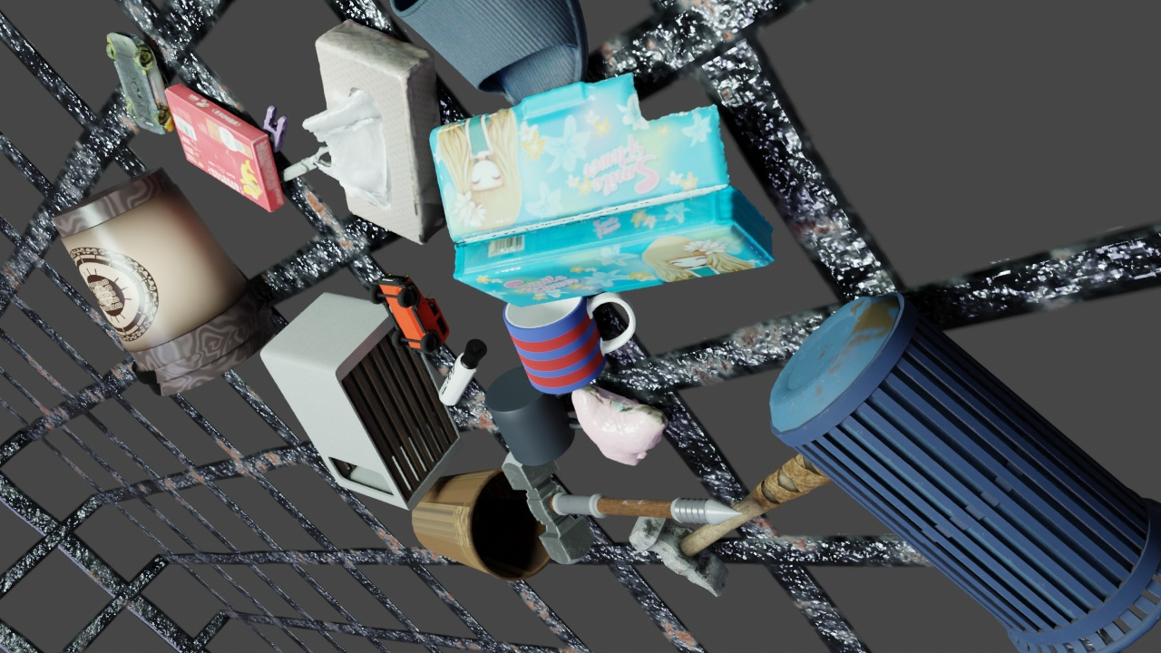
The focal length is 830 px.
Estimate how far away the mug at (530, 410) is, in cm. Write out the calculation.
Edge pixels: (506, 371), (555, 460)
True size across the view ≈ 10.4 cm
Apparent size = √((555 − 506)² + (460 − 371)²) = 102 px
Depth = focal length × true size ÷ apparent size = 830 × 10.4 ÷ 102 = 84.6 cm
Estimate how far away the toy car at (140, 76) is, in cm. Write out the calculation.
Edge pixels: (124, 33), (159, 134)
True size across the view ≈ 10.8 cm
Apparent size = √((159 − 124)² + (134 − 33)²) = 107 px
Depth = focal length × true size ÷ apparent size = 830 × 10.8 ÷ 107 = 83.8 cm
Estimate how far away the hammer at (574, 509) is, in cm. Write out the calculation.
Edge pixels: (502, 463), (740, 515)
True size across the view ≈ 24.8 cm
Apparent size = √((740 − 502)² + (515 − 463)²) = 244 px
Depth = focal length × true size ÷ apparent size = 830 × 24.8 ÷ 244 = 84.4 cm
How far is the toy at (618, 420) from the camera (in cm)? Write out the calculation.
Edge pixels: (571, 395), (665, 430)
True size across the view ≈ 9.8 cm
Apparent size = √((665 − 571)² + (430 − 395)²) = 100 px
Depth = focal length × true size ÷ apparent size = 830 × 9.8 ÷ 100 = 81.3 cm
